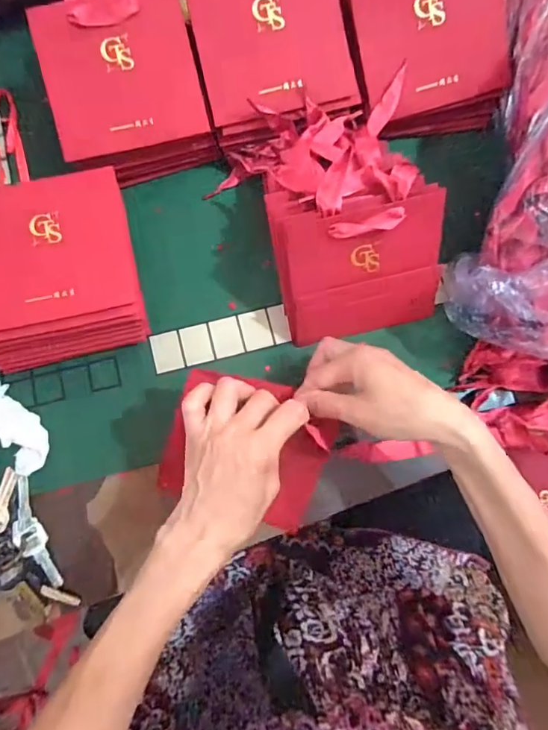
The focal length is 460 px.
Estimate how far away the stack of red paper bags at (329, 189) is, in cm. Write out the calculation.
Edge pixels: (306, 99), (374, 329)
Real size ≈ 23.2 cm
Size in pixels = √((374 − 306)² + (329 − 99)²) = 240 px
Distance from the camera = focal length × real size ÷ size in pixels = 460 × 23.2 ÷ 240 = 44.5 cm
